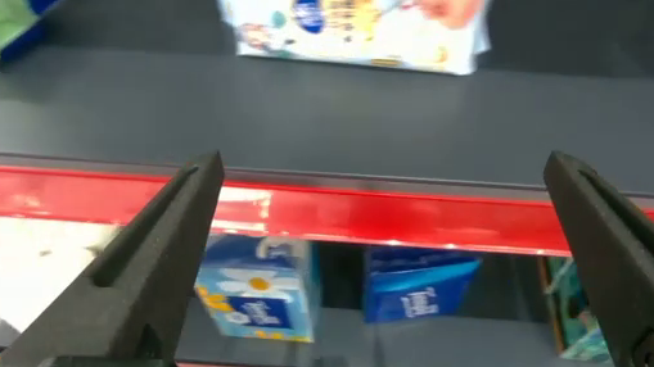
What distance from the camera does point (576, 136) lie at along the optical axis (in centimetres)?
30.7

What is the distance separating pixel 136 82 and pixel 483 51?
311 millimetres

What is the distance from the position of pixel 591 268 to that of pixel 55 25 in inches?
20.43

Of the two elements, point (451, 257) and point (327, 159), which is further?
point (451, 257)

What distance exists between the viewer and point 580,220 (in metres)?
0.103

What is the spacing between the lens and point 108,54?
15.74 inches

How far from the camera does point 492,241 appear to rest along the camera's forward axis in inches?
10.71

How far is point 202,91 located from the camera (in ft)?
1.167

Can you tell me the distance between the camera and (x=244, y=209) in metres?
0.289

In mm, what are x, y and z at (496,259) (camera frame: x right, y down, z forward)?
(288, 129, 700)

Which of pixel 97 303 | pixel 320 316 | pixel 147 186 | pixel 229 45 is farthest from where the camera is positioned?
pixel 320 316

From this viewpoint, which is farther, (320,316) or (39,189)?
(320,316)

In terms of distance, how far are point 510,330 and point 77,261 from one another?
615 millimetres

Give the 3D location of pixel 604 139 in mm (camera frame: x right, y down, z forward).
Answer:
(209, -33, 304)

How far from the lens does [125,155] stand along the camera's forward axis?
30.8 centimetres

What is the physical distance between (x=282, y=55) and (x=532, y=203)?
0.783 ft

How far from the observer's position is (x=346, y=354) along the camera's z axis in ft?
2.038

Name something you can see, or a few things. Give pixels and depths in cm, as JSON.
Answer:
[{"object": "cartoon pack", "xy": [351, 1], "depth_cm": 32.5}]
